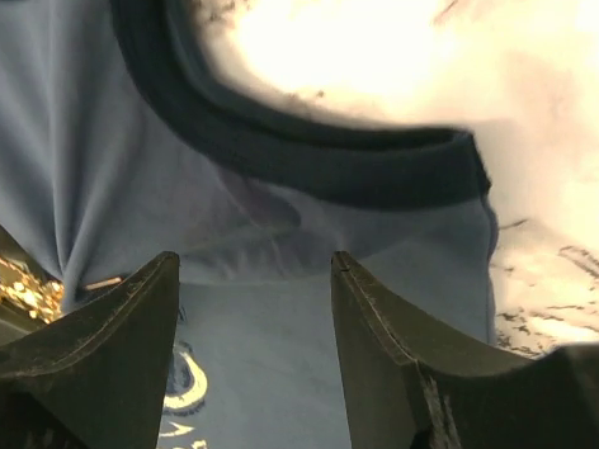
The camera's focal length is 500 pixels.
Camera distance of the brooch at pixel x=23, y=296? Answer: Roughly 18.4 cm from the viewpoint.
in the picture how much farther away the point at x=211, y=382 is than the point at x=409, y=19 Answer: Just about 9.6 cm.
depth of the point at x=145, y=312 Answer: The camera is 10.7 cm from the point at x=145, y=312.
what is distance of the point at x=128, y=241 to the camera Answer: The camera is 20.1 cm from the point at x=128, y=241.
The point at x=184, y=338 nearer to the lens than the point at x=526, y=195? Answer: no
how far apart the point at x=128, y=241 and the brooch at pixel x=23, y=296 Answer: roughly 4.4 cm
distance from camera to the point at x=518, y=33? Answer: It's about 13.4 cm away.
